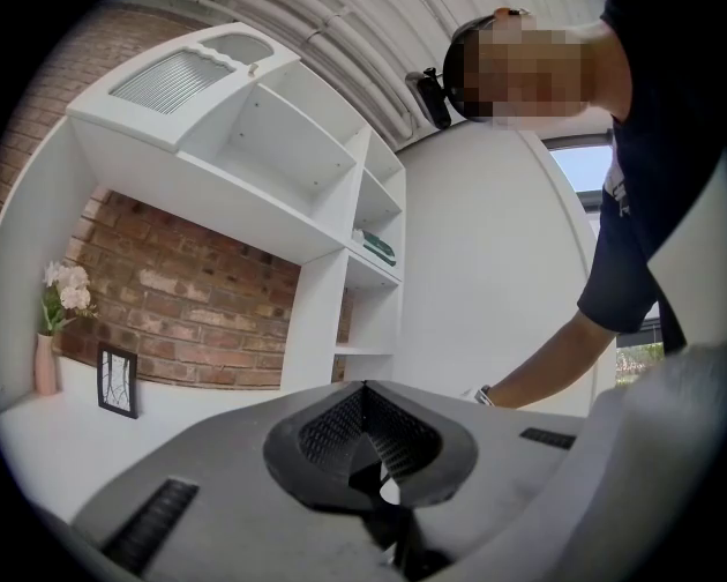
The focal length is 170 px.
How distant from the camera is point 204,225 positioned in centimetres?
36.9

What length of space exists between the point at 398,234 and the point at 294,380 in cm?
65.6

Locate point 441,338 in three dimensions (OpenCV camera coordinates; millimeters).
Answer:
(382, 235, 798)

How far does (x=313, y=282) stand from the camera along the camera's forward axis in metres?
0.501

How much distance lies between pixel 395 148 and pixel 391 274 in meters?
1.326

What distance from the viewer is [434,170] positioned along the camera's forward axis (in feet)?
3.639

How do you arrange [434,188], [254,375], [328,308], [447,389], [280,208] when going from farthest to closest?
[434,188] > [447,389] > [254,375] > [328,308] > [280,208]

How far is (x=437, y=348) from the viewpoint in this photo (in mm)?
796

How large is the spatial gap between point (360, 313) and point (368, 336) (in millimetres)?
105

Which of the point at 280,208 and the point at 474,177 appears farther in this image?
the point at 474,177

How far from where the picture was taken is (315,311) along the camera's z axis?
0.457 metres

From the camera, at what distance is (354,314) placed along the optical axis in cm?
73.5

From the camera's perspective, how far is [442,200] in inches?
39.47

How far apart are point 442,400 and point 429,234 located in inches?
42.33

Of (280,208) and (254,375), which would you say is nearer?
(280,208)

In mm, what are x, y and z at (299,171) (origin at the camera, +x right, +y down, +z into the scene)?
(-239, -449, 557)

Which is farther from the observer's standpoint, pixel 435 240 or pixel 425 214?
pixel 425 214

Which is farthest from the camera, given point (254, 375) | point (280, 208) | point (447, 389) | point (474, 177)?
point (474, 177)

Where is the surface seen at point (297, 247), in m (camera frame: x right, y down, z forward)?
(-0.189, -0.124, 0.470)

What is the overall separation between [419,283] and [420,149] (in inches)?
50.32

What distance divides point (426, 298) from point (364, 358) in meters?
0.482

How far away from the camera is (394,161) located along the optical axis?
0.773 meters

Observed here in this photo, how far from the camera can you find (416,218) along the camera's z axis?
1102 mm
